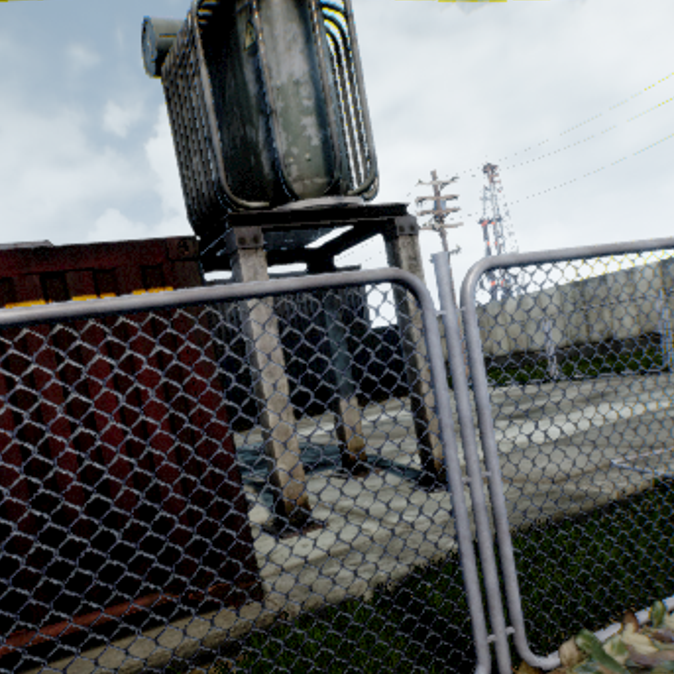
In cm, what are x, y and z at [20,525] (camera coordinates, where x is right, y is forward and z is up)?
(-224, 416, -133)

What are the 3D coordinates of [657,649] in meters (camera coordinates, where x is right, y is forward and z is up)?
(1.65, 3.17, -1.62)

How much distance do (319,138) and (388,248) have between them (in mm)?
1569

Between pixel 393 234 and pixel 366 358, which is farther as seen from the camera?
pixel 366 358

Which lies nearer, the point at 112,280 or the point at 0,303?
the point at 0,303

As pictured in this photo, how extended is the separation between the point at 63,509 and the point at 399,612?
250 cm

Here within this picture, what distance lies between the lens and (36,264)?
14.7 feet

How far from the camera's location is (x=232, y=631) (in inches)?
175

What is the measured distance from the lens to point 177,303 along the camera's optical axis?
2321 millimetres

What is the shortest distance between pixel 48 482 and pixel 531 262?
11.5 ft

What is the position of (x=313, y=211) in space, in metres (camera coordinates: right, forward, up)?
(-0.31, 7.71, 1.44)

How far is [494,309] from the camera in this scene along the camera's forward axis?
113 ft

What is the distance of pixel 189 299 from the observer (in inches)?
92.0

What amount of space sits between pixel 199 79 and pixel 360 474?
5866mm

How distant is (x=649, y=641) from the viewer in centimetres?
323

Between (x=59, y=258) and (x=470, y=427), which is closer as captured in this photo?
(x=470, y=427)

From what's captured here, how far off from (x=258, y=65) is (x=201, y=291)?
625cm

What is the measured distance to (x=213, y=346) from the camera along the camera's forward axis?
502 centimetres

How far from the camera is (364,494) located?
27.7 ft

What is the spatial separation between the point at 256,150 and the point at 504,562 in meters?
6.35

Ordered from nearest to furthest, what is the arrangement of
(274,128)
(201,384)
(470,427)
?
(470,427) < (201,384) < (274,128)

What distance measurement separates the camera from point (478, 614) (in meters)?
2.81

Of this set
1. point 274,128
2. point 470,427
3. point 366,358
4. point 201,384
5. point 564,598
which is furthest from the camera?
point 366,358
